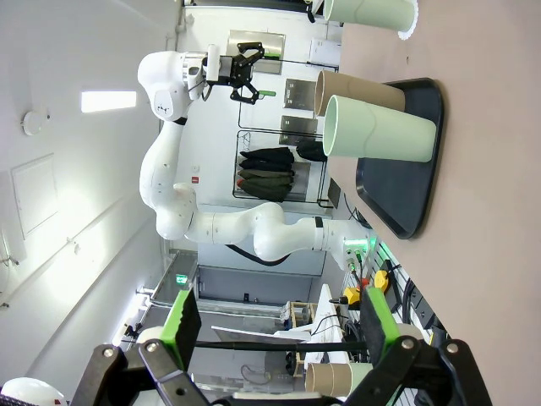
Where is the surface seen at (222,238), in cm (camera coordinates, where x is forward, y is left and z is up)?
(104.0, 17.0, -9.4)

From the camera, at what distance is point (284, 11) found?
398.6 cm

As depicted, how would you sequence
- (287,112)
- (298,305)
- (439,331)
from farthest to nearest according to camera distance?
(287,112) > (298,305) > (439,331)

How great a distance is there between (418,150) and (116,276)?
3.574 metres

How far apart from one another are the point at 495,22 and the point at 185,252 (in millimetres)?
5561

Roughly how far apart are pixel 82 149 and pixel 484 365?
2.895 meters

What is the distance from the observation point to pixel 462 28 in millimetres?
305

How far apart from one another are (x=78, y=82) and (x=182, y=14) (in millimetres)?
2913

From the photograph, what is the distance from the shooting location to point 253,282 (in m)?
4.975

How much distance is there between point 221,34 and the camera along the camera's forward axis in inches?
161.06

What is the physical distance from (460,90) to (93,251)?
119.38 inches

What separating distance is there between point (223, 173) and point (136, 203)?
143.4 centimetres

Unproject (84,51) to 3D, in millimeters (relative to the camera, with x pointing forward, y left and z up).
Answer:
(2042, 1631, 1388)

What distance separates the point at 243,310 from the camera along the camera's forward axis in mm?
3980

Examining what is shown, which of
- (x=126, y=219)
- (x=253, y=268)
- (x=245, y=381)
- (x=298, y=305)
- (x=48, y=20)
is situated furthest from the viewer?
(x=253, y=268)

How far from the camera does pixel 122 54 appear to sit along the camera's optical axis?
2744mm

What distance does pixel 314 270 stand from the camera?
4.979 metres

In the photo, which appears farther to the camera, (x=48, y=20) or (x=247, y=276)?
(x=247, y=276)

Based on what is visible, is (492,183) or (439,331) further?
(439,331)

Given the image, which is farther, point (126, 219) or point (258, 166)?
point (258, 166)

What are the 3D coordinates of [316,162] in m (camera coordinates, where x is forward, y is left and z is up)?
(4.415, -0.647, 0.711)

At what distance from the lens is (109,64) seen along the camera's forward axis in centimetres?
252.7

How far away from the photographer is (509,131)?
24.5 cm
